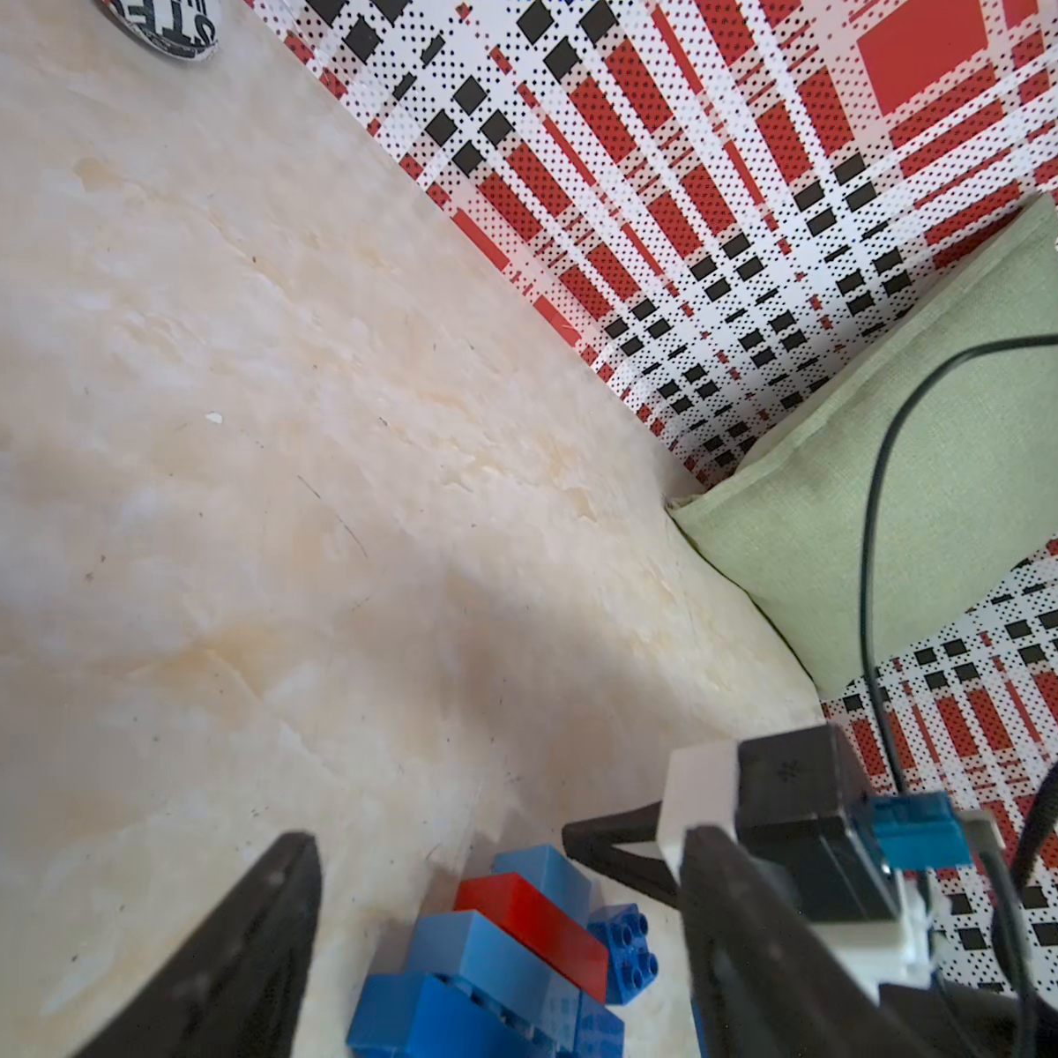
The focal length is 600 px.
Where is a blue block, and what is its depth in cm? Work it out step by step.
Pixel: (539, 865)
Opposite edges: (507, 851), (589, 898)
Span in pixels = √((589 − 507)² + (898 − 851)²) = 95 px
Physical span ≈ 4.0 cm
Depth = focal length × physical span ÷ span in pixels = 600 × 4.0 ÷ 95 = 25.3 cm
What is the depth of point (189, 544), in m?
0.22
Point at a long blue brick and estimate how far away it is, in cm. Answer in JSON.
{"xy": [415, 1019], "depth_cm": 18.4}
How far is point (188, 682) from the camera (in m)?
0.20
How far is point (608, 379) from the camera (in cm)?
68.8
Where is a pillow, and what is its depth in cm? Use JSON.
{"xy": [997, 475], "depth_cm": 58.2}
